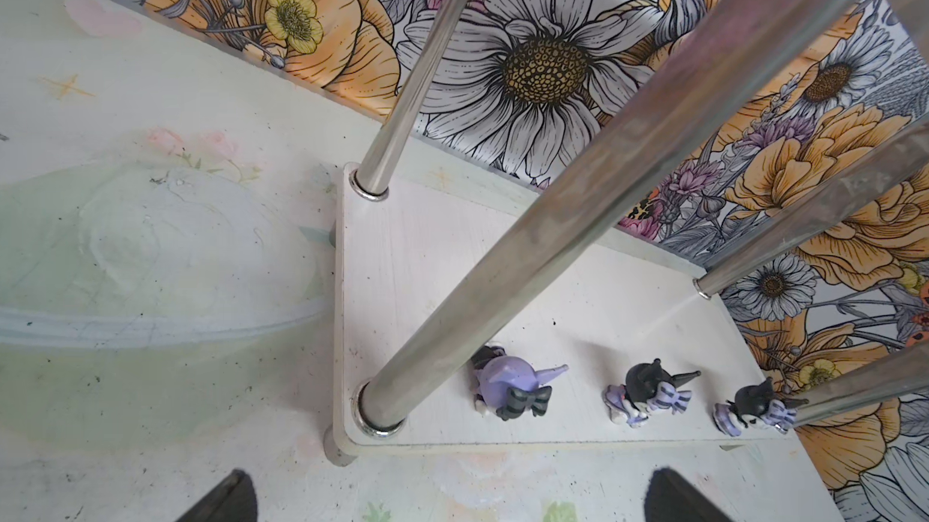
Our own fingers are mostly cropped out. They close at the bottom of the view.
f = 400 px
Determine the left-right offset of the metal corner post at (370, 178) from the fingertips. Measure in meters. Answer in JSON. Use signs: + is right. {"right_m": -0.057}
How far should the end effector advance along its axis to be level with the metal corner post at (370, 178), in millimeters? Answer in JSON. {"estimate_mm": 228}
